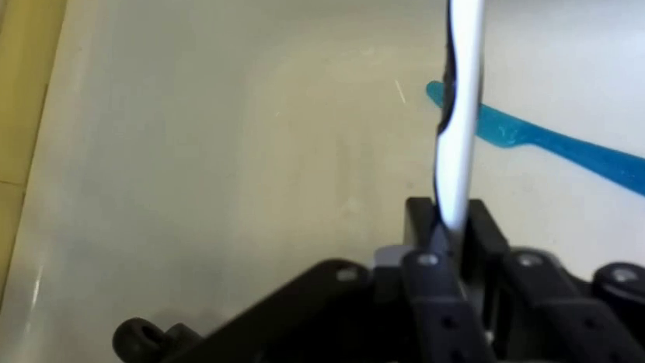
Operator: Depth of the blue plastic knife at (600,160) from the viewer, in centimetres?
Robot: 36 centimetres.
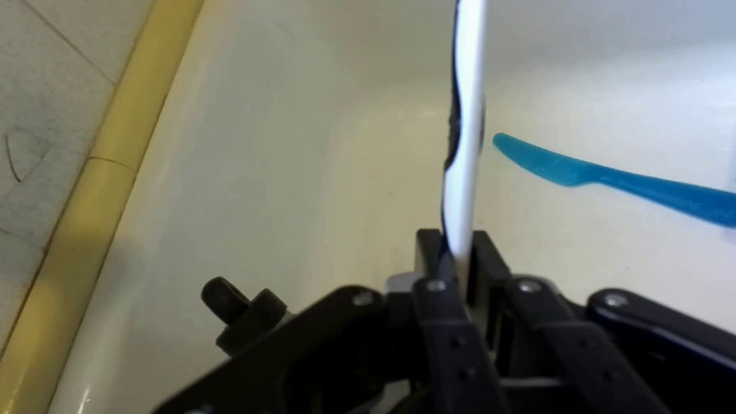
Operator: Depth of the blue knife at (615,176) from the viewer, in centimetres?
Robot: 37 centimetres.
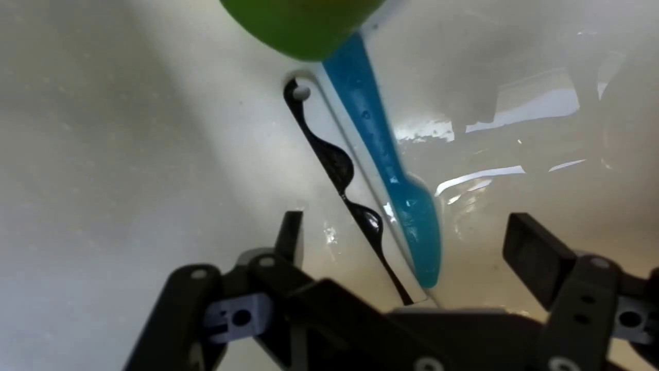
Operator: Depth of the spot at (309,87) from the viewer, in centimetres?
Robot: 20 centimetres.
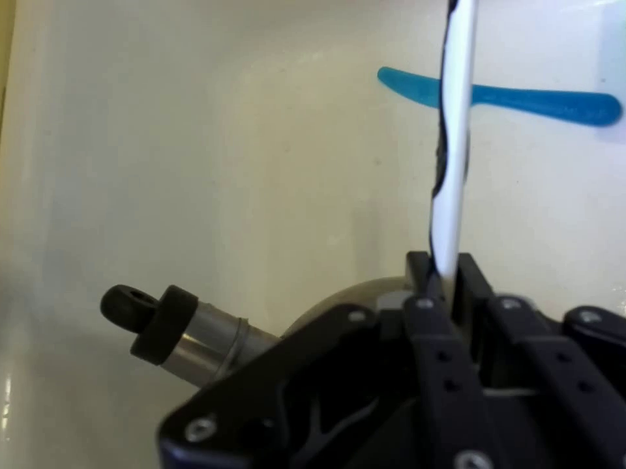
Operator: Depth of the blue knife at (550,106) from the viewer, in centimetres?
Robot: 32 centimetres.
